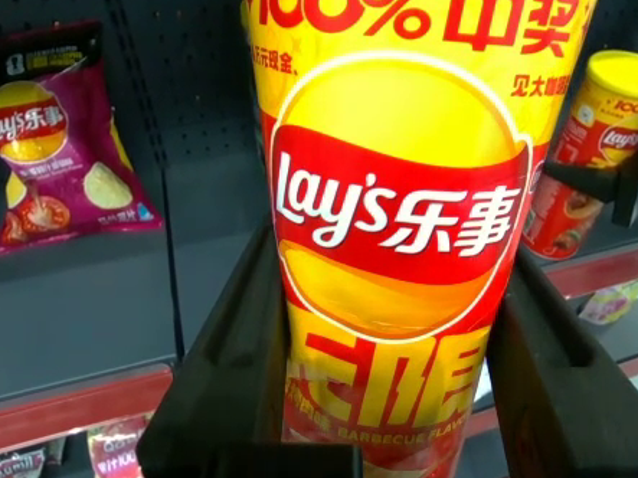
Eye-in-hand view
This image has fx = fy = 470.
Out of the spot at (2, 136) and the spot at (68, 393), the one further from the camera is the spot at (2, 136).
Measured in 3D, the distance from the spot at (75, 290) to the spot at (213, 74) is 11.1 inches.
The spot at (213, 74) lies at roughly 22.0 inches from the camera.
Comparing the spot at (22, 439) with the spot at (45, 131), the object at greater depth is the spot at (45, 131).
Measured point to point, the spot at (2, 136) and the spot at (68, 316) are 7.2 inches apart.
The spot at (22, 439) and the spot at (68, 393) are 2.3 inches apart.
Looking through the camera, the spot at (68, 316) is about 17.8 inches away.
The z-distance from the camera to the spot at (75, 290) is 18.8 inches.
